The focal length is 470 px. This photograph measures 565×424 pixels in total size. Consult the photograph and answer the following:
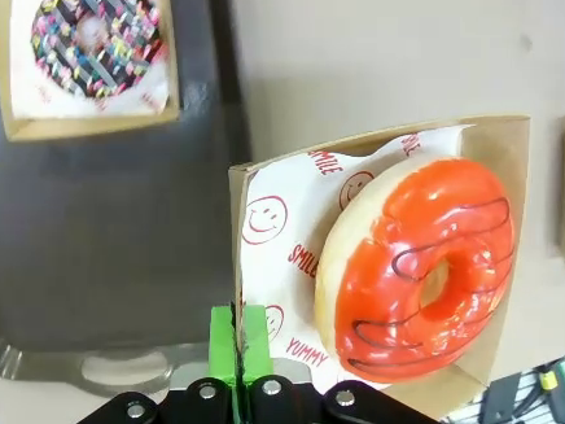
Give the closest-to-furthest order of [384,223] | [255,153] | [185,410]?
[185,410], [384,223], [255,153]

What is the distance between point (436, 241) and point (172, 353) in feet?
1.041

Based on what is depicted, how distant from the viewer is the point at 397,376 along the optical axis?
17.4 cm

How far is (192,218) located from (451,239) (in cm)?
25.2

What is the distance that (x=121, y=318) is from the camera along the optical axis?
1.290 feet

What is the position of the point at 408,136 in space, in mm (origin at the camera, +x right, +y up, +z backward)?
(46, 27, -163)

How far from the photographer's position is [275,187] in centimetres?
14.9

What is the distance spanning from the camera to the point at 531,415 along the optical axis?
0.707 m

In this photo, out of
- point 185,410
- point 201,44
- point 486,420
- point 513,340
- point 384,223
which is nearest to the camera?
point 185,410

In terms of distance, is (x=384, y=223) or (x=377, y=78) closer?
(x=384, y=223)

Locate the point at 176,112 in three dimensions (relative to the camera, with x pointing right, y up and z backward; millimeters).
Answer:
(-72, 68, -312)

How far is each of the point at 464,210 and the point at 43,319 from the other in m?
0.380

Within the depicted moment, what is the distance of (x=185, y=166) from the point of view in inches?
14.05

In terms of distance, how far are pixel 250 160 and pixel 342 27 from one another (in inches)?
4.95

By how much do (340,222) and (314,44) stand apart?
22.7 centimetres

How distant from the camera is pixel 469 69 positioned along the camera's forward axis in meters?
0.361

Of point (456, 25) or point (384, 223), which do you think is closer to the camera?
point (384, 223)

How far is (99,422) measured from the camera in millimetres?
88

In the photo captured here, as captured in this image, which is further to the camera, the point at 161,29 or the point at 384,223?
the point at 161,29

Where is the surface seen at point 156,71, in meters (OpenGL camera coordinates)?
(-0.087, 0.096, -0.305)

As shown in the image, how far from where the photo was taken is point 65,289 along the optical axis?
380 mm

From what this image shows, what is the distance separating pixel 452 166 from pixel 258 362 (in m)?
0.093

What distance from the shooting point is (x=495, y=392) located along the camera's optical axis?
656 mm
